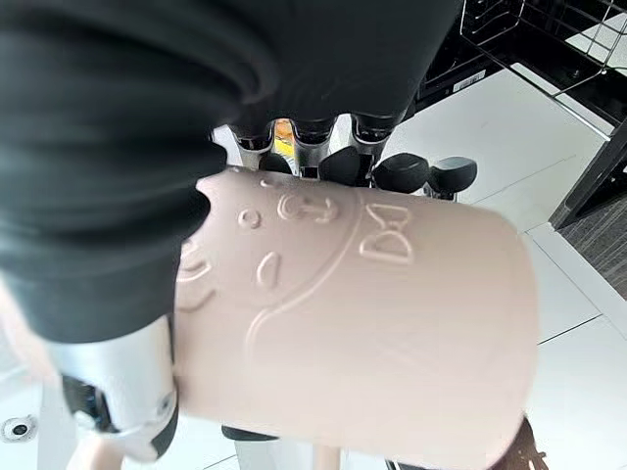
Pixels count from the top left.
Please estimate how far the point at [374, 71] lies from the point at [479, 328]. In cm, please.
about 7.7 centimetres
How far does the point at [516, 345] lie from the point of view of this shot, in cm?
about 9.0 centimetres
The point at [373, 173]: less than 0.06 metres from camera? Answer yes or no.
no
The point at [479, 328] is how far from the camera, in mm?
about 92 millimetres
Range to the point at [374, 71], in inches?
about 2.8 inches
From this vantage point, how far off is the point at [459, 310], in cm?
about 9.6 centimetres
